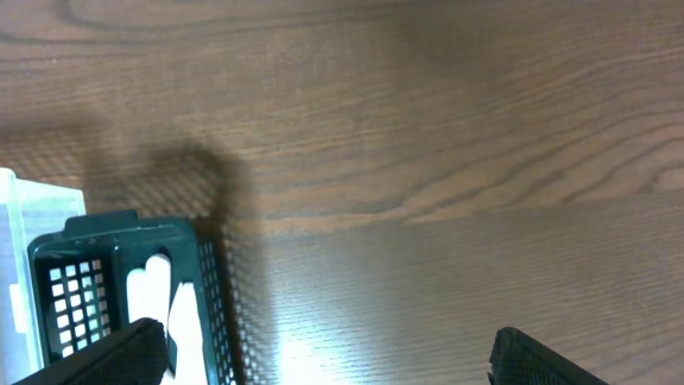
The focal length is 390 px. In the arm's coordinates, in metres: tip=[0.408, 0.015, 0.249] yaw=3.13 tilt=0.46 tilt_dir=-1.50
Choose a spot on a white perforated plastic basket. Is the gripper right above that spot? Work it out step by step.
White perforated plastic basket: pixel (8, 209)
Spot straight below the gripper: (338, 257)
Offset right in the image ≈ -0.237 m
Offset up in the image ≈ 0.039 m
Image right, in the arm's axes = (cos(yaw), sin(yaw)) = (cos(3.13), sin(3.13)) = (-1.000, 0.012)
Image up, in the arm's axes = (-sin(yaw), cos(yaw)) = (-0.012, -1.000)
Move = offset right × image right + offset up × image up = -0.237 × (-1.000, 0.012) + 0.039 × (-0.012, -1.000) = (0.237, -0.042) m
New position = tip + move = (0.408, 0.015) + (0.237, -0.042) = (0.645, -0.027) m
Distance to move = √(0.237² + (-0.042)²) = 0.241 m
Lined up (within 0.02 m)? 0.241 ≥ 0.02, so no
